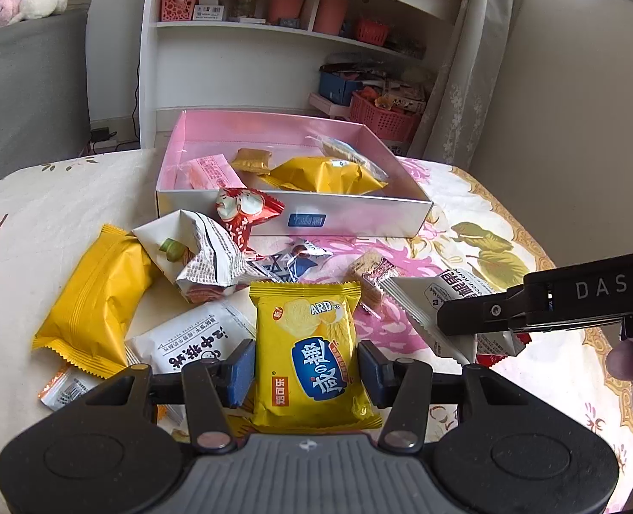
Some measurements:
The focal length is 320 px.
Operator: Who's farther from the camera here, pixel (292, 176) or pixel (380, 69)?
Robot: The farther one is pixel (380, 69).
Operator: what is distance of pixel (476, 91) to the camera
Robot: It's about 77.3 centimeters away.
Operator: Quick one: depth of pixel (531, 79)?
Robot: Depth: 69.0 centimeters.
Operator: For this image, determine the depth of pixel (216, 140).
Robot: About 37.6 centimeters.
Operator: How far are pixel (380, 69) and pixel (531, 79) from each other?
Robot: I'd say 53.6 centimeters.
